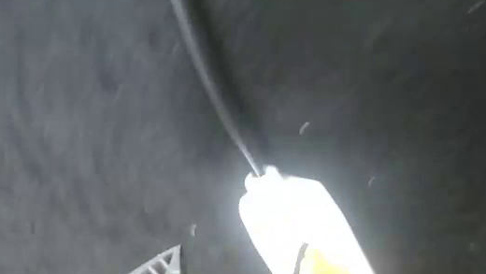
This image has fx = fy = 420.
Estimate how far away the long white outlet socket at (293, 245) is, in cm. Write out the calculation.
True size ~ 3.4 cm
Edges: (264, 261), (345, 218)
Size in pixels = sqrt((345 - 264)**2 + (261 - 218)**2) = 92 px
Distance = focal length * true size / size in pixels = 420 * 3.4 / 92 = 15.5 cm
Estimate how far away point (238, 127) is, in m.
0.135
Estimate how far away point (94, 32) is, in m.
0.119
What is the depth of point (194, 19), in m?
0.119
